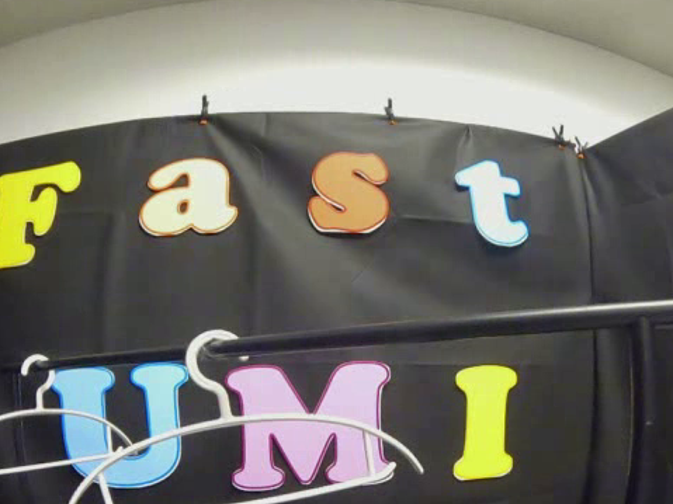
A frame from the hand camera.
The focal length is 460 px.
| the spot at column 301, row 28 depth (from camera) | 1.669 metres |
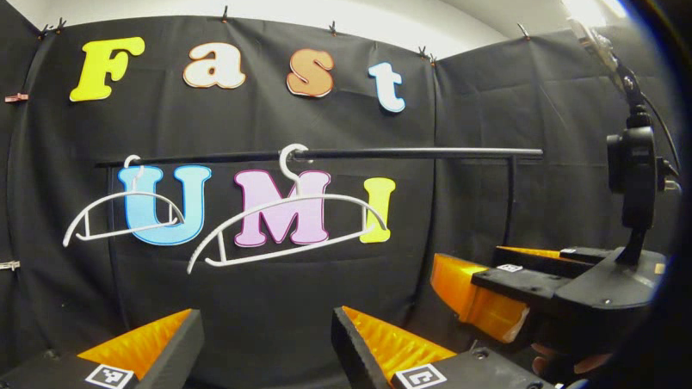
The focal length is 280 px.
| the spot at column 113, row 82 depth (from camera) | 0.688 metres |
